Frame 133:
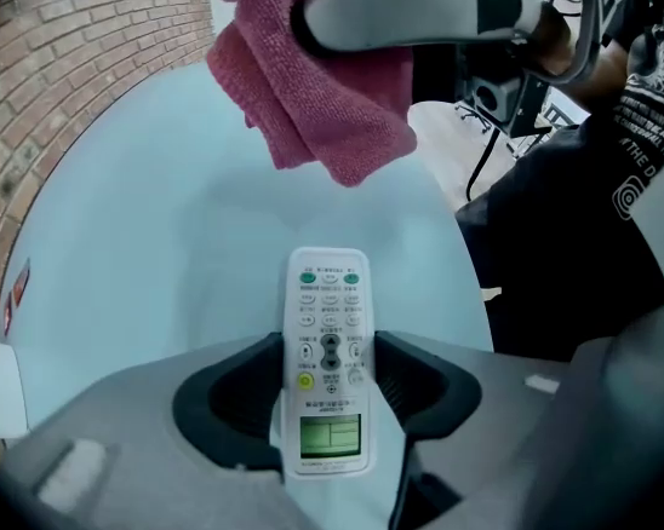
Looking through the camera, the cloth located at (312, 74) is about forty-two millimetres away.
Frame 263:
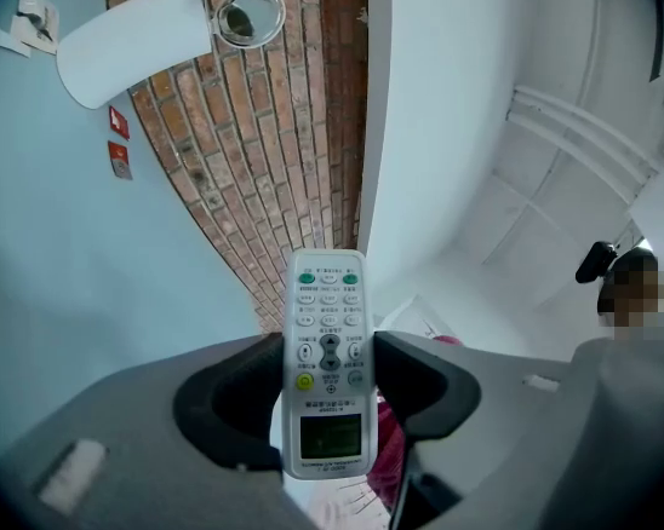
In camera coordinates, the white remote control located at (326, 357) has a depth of eighty-five millimetres.
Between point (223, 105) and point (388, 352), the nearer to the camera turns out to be point (388, 352).
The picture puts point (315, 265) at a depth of ninety-eight millimetres.
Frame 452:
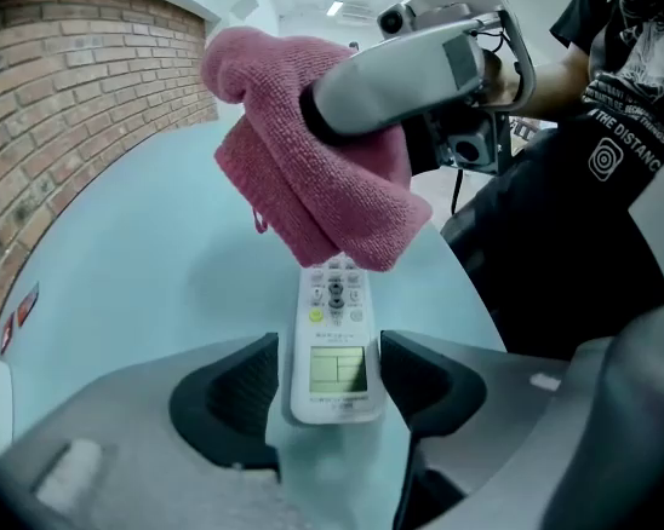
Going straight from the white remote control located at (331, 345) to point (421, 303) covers eighty-one millimetres.
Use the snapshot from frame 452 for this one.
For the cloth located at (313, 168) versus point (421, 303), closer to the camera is the cloth located at (313, 168).
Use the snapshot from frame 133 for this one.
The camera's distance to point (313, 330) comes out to eighty-nine millimetres.
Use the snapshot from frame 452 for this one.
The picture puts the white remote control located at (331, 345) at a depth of ninety-eight millimetres.
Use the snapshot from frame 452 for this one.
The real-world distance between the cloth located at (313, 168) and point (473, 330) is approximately one hundred sixty-two millimetres.
